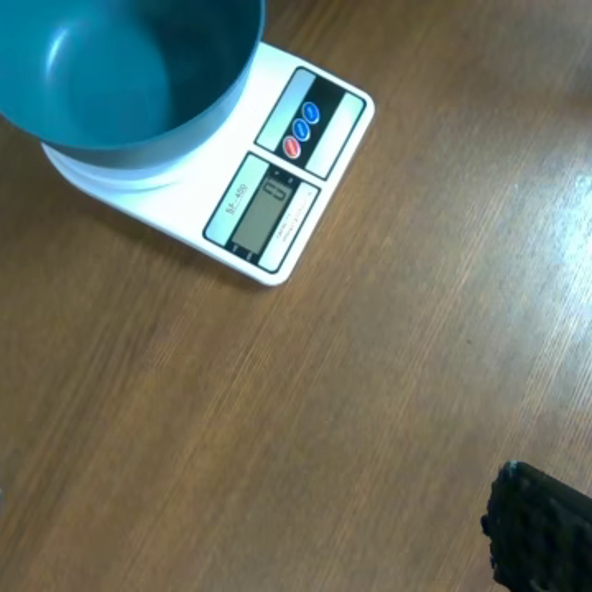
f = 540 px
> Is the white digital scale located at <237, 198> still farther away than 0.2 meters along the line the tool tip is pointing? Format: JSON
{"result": true}
